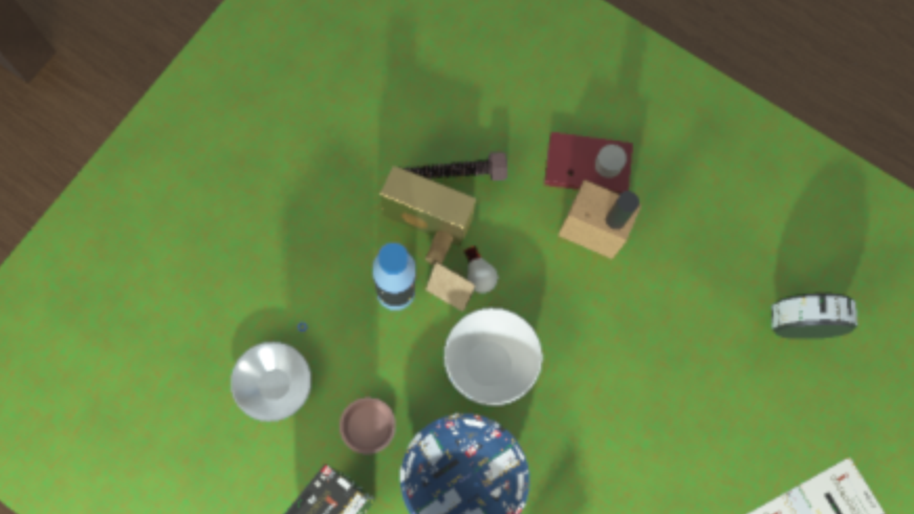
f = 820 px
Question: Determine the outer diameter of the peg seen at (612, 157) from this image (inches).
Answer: about 1.3 inches

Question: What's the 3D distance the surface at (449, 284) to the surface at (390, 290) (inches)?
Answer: about 3.4 inches

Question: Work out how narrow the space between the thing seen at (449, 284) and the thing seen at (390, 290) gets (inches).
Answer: about 0.5 inches

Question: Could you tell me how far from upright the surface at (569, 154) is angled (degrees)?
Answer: about 90°

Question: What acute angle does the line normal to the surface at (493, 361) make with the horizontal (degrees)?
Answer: about 90°

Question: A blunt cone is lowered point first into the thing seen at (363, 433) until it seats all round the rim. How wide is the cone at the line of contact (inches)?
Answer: about 2.2 inches

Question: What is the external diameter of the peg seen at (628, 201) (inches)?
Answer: about 0.9 inches

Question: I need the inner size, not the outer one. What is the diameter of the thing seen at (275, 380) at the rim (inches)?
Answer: about 3.4 inches

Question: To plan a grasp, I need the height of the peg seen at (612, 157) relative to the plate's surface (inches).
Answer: about 0.8 inches

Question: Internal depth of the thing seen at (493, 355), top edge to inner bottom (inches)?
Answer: about 2.0 inches

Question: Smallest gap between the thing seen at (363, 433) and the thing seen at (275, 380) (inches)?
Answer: about 1.7 inches

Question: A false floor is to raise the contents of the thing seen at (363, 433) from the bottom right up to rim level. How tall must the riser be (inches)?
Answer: about 0.5 inches

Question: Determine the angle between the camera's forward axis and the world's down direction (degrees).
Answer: about 17°

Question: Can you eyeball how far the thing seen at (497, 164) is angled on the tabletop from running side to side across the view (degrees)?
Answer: about 6°

